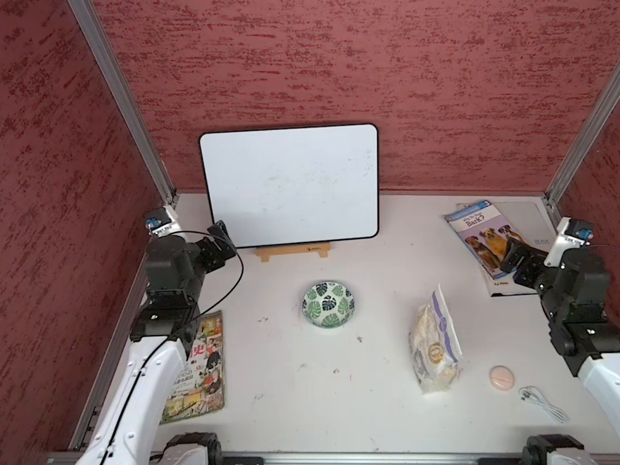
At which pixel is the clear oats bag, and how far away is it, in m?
(436, 352), 0.767 m
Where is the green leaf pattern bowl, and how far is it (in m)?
(325, 304), 0.980 m
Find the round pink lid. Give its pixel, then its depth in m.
(502, 377), 0.871 m
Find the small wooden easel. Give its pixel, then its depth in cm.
(323, 249), 105.8 cm
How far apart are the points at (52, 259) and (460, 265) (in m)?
0.926
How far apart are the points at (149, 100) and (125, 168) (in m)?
0.185
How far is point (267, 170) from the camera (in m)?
0.962
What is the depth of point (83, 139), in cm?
86.8
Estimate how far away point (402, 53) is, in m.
0.929
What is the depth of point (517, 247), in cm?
71.5
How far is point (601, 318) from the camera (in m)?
0.600
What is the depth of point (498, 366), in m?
0.897
